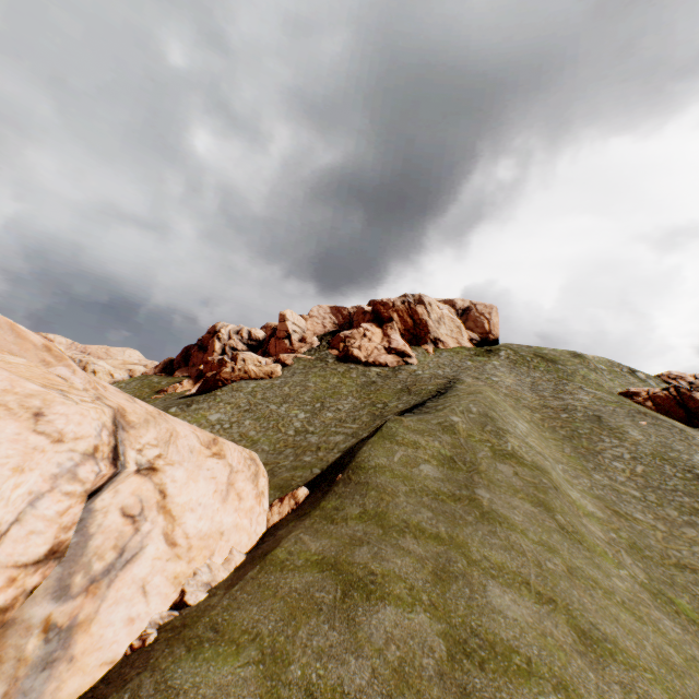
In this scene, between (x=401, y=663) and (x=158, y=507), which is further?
(x=158, y=507)

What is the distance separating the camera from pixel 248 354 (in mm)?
57281

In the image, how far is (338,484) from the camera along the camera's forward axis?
54.4 ft

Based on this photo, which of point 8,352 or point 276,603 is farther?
point 8,352

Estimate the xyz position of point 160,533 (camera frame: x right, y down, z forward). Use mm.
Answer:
(-5943, 5772, 10961)

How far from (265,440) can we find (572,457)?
2527 centimetres

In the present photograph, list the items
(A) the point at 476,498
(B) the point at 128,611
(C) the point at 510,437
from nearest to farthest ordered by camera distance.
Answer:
(B) the point at 128,611, (A) the point at 476,498, (C) the point at 510,437

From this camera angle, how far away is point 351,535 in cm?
1287

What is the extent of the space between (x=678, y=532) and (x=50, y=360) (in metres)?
29.8

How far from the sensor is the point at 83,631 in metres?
8.60

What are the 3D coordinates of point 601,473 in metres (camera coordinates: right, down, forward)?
(17.68, 8.71, 24.55)

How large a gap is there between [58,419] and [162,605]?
645 cm

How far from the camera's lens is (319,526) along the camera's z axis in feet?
45.0

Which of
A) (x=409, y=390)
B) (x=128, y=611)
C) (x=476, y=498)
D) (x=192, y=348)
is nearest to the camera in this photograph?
(x=128, y=611)

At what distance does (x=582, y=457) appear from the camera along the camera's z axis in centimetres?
2675

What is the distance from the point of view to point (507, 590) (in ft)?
35.3

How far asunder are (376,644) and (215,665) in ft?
12.3

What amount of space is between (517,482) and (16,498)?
19.3 meters

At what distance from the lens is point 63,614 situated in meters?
8.37

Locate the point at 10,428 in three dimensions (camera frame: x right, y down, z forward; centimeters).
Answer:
(-720, 168, 742)

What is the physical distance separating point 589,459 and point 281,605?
26235 mm

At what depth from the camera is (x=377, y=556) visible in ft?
37.5
